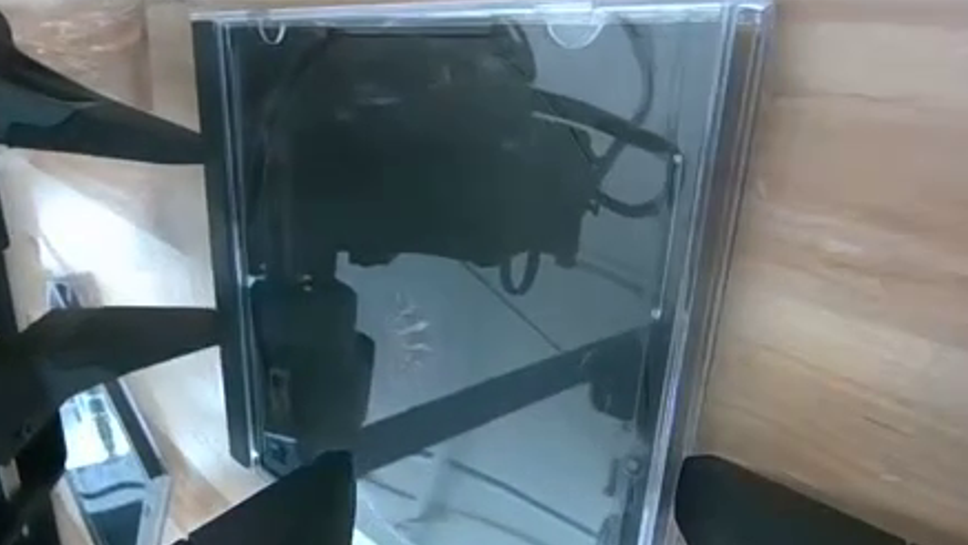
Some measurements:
> Please report the distance between the lens and the case seen at <477, 284>.
Approximately 5.4 in
> I'm trying to aim at the case seen at <477, 284> — tell me the sideways and up/down shift.
Left: 0.3 in and up: 0.8 in
